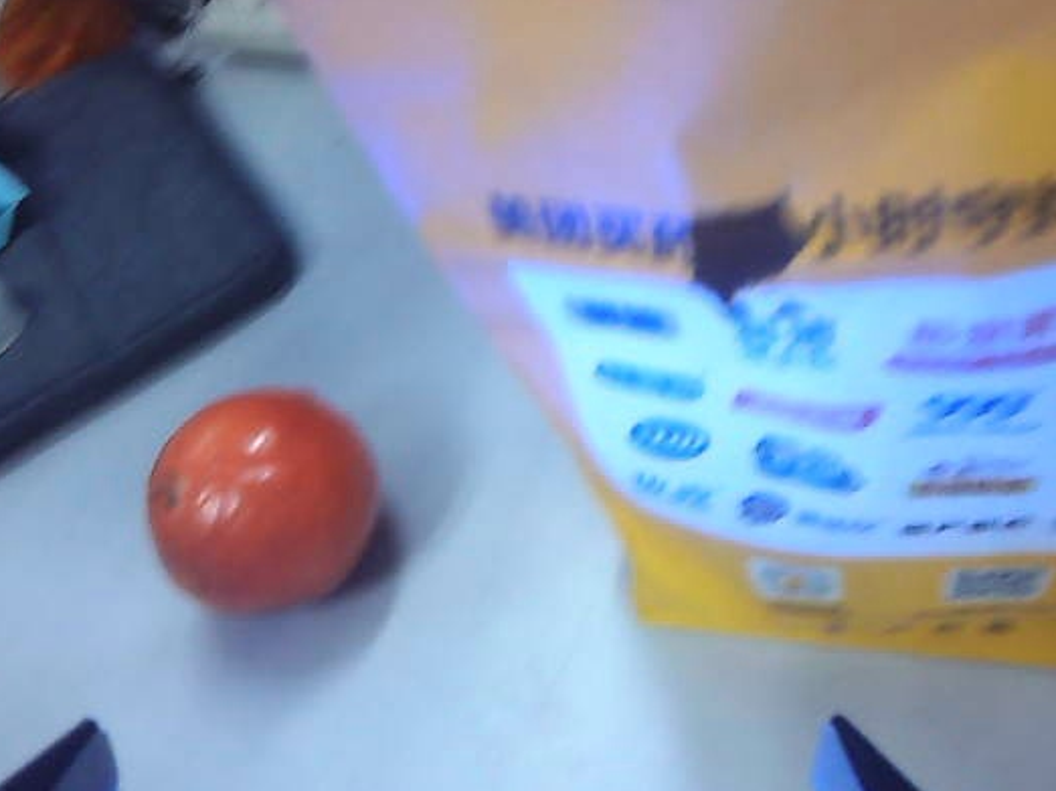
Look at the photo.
Question: Any idea how wide the orange at x=261, y=502 is?
Answer: That'd be about 7.5 centimeters.

